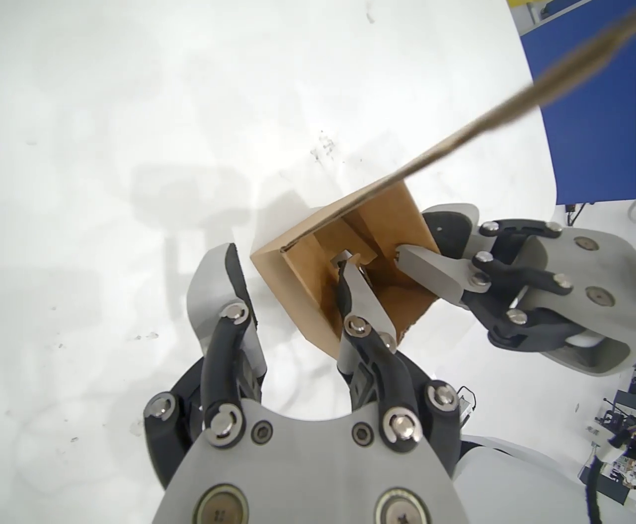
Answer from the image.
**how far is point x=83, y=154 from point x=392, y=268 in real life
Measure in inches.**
About 8.0 in.

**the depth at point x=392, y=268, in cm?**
About 16.6 cm.

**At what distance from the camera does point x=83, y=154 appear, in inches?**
About 5.1 in.

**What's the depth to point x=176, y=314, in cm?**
About 15.9 cm.

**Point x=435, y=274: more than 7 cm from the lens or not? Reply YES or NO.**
YES.

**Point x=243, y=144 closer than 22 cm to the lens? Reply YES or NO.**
YES.

